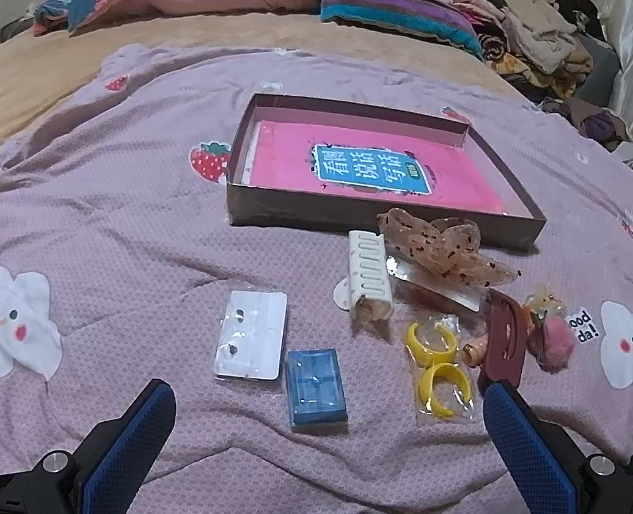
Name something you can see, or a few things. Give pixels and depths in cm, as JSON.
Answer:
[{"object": "white comb clip", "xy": [371, 273], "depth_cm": 25.0}, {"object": "white earring card", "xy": [250, 335], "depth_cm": 23.1}, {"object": "shallow dark box", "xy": [376, 209], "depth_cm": 30.1}, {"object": "bag", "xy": [438, 362], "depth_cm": 23.2}, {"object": "blue box", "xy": [317, 389], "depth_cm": 19.6}, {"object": "maroon hair clip", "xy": [505, 340], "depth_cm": 24.2}]

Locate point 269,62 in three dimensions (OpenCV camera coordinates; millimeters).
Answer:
(-87, -358, 623)

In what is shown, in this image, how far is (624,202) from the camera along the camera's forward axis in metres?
0.483

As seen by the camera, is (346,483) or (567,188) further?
(567,188)

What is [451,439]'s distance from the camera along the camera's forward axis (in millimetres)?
208

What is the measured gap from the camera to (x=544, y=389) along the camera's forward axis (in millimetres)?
235

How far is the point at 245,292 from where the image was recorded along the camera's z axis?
25.5cm

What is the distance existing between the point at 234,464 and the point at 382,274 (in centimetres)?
15.3

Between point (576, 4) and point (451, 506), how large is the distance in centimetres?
251.1

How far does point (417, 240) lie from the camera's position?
10.42 inches

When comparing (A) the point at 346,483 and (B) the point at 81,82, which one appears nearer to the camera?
(A) the point at 346,483

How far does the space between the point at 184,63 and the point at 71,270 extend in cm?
48.3

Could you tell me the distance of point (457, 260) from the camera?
259 mm

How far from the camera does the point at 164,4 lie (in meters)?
1.014

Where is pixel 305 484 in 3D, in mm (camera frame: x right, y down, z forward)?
(-7, 127, 183)

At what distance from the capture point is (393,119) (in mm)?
479

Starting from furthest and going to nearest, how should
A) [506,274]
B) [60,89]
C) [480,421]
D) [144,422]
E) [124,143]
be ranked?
1. [60,89]
2. [124,143]
3. [506,274]
4. [480,421]
5. [144,422]

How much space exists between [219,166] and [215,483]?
298 mm
